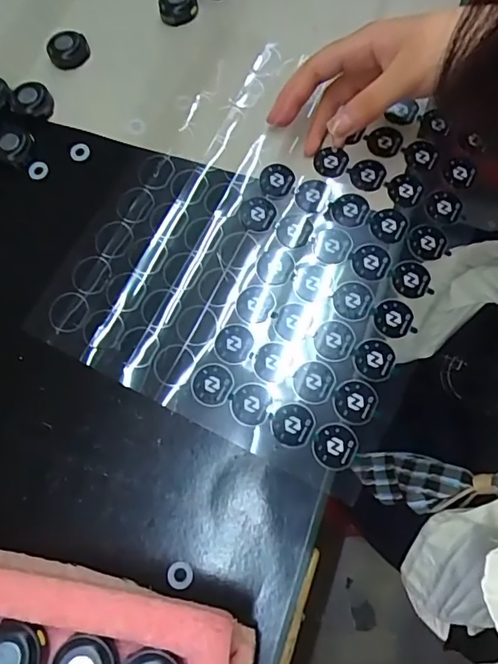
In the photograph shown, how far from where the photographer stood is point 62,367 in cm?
32.1

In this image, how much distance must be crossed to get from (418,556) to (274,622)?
0.184 m

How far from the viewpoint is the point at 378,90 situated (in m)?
0.285

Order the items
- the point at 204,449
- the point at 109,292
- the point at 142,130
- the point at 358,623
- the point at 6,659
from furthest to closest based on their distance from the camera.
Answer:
1. the point at 358,623
2. the point at 142,130
3. the point at 109,292
4. the point at 204,449
5. the point at 6,659

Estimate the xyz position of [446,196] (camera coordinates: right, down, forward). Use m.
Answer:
(0.131, -0.090, 0.335)

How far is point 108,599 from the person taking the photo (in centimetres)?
23.4

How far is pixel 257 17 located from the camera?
0.424 m

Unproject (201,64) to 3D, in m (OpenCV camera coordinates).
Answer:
(-0.039, -0.219, 0.412)

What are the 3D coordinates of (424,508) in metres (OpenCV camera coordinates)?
(0.128, 0.129, 0.366)

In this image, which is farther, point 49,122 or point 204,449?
point 49,122

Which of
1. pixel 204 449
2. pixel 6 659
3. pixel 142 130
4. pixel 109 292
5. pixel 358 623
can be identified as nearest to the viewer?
pixel 6 659

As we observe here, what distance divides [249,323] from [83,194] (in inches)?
6.22

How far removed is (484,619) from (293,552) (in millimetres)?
179

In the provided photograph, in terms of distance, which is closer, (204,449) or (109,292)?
(204,449)

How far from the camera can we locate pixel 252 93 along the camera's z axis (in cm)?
36.8

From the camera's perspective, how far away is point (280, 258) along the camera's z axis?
1.076ft

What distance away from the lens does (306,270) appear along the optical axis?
32.6 cm

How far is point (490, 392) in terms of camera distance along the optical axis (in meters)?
0.360

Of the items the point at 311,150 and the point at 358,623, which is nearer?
the point at 311,150

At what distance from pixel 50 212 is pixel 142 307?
0.106 metres

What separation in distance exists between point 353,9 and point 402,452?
36.3cm

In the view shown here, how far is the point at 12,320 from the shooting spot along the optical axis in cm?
33.4

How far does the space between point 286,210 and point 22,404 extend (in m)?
0.211
